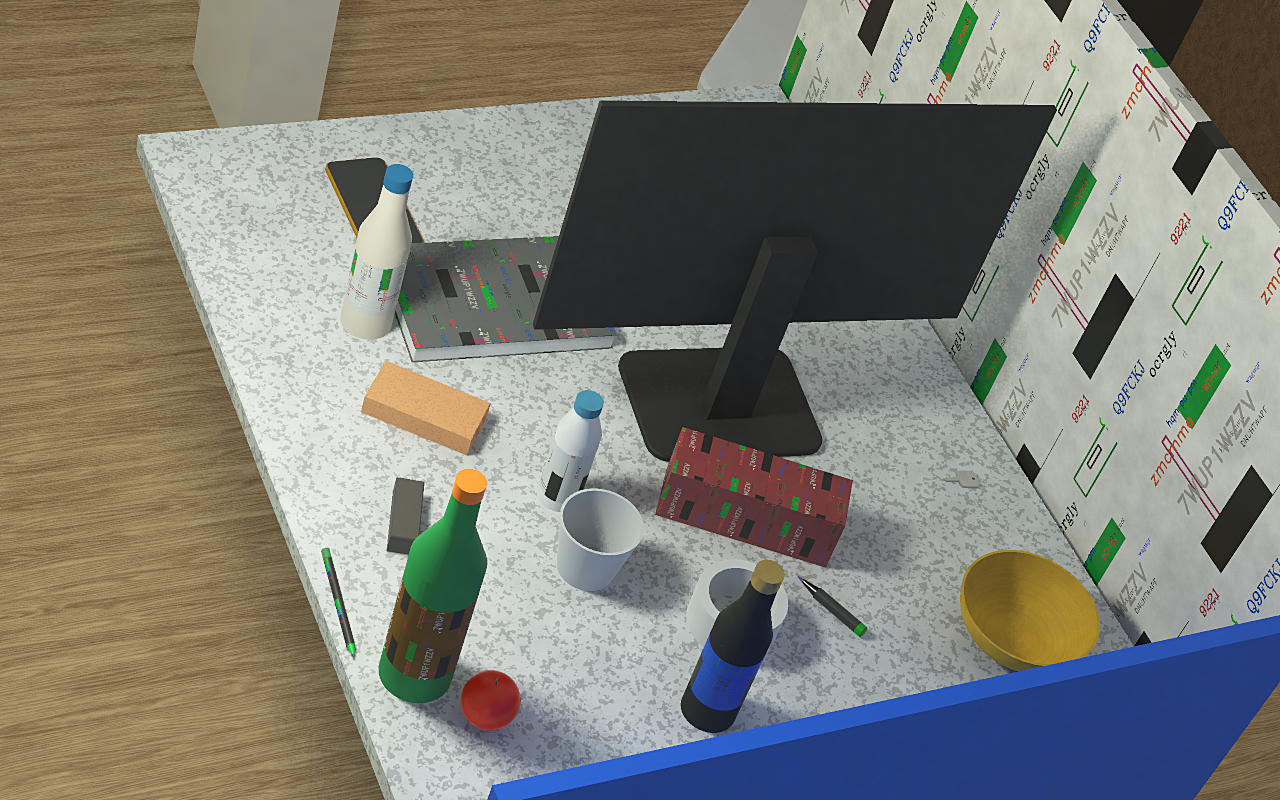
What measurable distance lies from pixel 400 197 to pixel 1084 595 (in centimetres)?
87.8

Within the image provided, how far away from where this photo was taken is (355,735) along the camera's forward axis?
3.13m

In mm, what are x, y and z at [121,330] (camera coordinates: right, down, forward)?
(-782, -105, 3530)

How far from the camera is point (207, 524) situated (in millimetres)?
3317

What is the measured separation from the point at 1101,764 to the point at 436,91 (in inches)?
81.63

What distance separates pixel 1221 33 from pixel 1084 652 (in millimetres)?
1497

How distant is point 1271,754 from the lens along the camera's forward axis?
11.520 feet

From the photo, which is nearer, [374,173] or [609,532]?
[609,532]

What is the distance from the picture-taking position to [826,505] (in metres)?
2.58

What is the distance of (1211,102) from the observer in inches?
147.76

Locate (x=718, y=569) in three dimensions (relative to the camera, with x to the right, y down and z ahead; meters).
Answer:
(0.084, 0.182, 2.514)

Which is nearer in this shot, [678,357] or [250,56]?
[678,357]

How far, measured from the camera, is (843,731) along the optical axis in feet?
7.03

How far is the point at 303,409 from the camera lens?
2.59 m

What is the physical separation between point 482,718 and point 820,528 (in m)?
0.47

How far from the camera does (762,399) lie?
9.072 ft
